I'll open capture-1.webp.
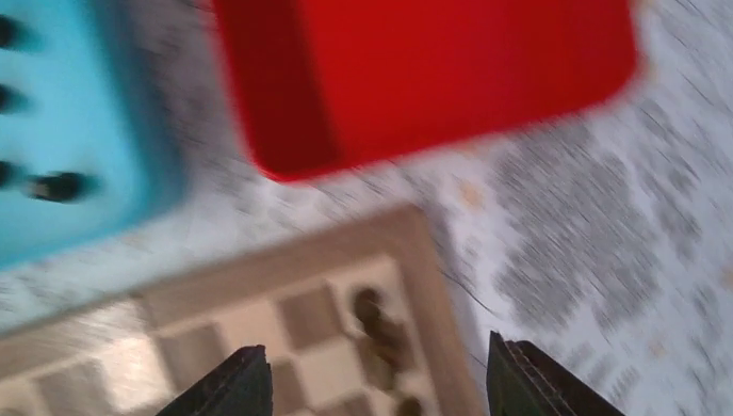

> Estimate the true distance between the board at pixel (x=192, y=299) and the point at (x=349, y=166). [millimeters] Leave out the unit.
101
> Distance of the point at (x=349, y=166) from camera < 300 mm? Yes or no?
yes
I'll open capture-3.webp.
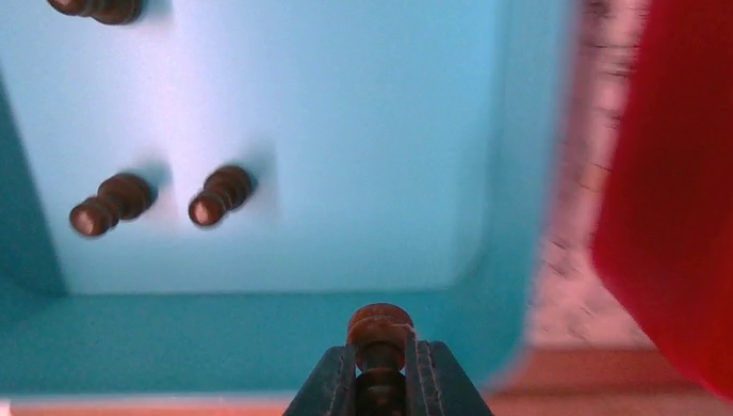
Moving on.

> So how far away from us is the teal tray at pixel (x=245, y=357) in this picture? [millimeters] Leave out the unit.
142
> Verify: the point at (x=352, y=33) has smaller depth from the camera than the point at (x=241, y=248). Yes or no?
yes
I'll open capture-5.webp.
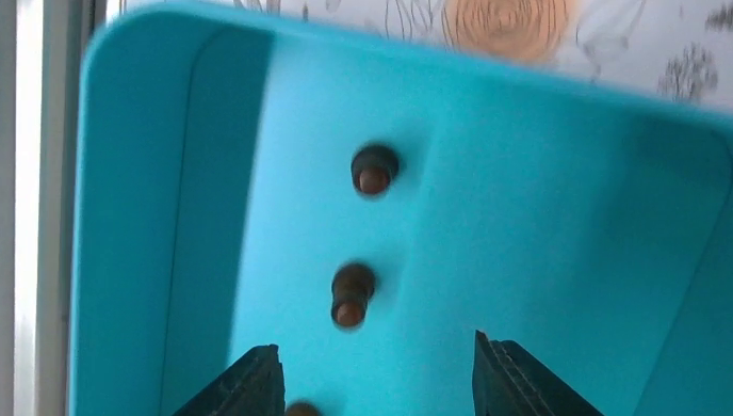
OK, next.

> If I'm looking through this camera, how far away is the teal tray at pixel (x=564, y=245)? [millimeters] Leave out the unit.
157
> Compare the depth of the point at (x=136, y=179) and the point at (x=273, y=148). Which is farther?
point at (x=273, y=148)
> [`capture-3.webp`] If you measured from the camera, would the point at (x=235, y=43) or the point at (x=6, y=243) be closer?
point at (x=235, y=43)
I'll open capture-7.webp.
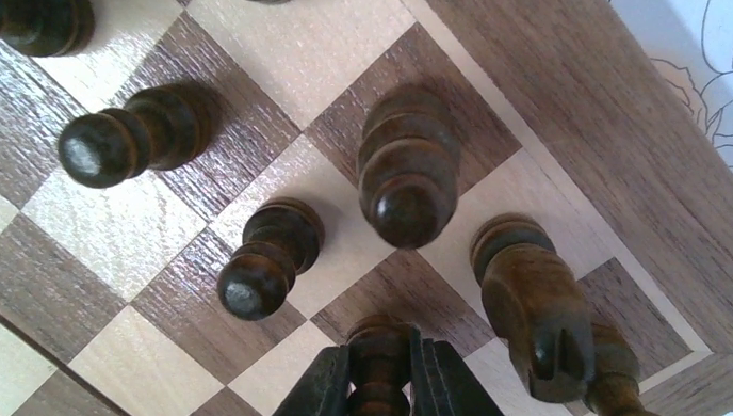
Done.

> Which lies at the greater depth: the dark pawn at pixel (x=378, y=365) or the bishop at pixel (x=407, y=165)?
dark pawn
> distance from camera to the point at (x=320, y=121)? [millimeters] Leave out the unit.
89
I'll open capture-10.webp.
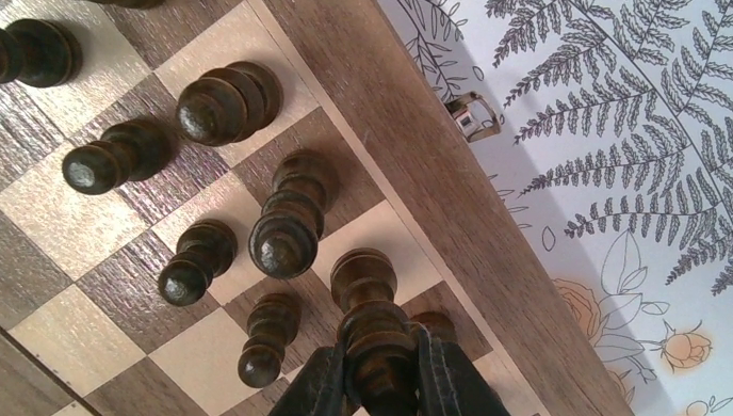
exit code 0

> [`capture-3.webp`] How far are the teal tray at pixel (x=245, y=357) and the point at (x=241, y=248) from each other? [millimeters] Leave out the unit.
43
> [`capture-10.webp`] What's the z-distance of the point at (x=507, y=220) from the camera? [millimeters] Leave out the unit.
129
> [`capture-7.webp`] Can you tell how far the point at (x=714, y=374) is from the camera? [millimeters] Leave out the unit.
99
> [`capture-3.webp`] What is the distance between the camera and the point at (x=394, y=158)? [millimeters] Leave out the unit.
156
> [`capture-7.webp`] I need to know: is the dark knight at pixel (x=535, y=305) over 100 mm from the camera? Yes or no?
no
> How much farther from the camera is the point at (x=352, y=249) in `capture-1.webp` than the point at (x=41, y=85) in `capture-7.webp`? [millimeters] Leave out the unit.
139
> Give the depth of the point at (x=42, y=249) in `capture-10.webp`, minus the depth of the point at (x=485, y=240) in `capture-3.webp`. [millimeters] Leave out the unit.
-35
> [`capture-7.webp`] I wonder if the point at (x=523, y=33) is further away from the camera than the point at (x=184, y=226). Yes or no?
no
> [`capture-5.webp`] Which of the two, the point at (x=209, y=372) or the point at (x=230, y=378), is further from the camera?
point at (x=209, y=372)
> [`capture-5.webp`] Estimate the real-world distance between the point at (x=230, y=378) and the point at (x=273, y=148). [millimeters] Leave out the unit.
93
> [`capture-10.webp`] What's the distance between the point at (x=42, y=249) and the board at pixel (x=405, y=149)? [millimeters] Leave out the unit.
106
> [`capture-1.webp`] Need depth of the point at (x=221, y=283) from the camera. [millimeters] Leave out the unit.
225
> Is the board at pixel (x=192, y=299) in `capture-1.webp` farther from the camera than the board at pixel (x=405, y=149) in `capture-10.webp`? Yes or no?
yes
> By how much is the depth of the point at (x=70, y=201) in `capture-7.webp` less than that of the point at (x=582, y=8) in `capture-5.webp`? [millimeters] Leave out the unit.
40
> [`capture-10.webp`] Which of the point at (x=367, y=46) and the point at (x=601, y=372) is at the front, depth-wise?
point at (x=367, y=46)
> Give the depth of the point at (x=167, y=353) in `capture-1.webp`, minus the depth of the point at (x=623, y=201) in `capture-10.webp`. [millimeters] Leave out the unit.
72
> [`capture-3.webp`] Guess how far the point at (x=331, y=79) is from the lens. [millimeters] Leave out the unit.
147
